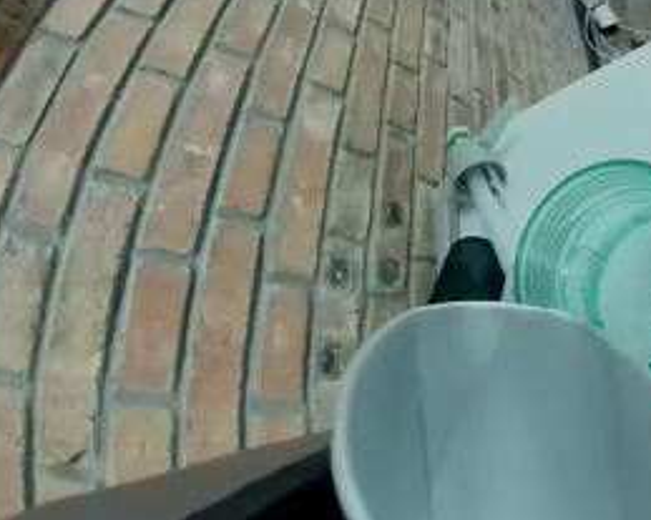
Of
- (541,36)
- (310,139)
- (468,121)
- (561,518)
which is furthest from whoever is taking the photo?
(541,36)

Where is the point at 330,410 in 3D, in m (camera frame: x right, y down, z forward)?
(-0.001, 0.149, 0.379)

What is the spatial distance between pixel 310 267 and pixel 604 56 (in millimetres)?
1349

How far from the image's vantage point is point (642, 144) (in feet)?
0.826

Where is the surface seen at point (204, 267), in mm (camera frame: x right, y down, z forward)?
(-110, 7, 368)

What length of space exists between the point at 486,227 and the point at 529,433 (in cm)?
32.7

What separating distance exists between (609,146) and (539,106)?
127mm

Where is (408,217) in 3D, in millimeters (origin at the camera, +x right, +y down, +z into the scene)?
(103, -55, 480)

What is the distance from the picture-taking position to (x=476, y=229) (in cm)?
40.6

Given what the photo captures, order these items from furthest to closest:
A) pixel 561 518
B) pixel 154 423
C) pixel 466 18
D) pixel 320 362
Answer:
pixel 466 18 > pixel 320 362 > pixel 154 423 > pixel 561 518

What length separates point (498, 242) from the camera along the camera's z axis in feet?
1.173

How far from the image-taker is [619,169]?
0.078 m

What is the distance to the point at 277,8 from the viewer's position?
465 mm

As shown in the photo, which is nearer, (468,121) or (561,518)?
(561,518)

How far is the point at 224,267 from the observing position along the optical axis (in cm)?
37.5

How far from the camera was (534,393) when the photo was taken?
92mm

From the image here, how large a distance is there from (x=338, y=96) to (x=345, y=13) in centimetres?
15.8

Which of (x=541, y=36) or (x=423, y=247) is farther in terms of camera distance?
(x=541, y=36)

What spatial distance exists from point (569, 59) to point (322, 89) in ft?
3.042

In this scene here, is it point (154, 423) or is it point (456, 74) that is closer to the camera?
point (154, 423)

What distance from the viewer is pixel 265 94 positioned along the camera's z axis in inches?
17.03

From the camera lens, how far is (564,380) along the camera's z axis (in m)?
0.087

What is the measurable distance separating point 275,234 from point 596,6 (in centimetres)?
152.0
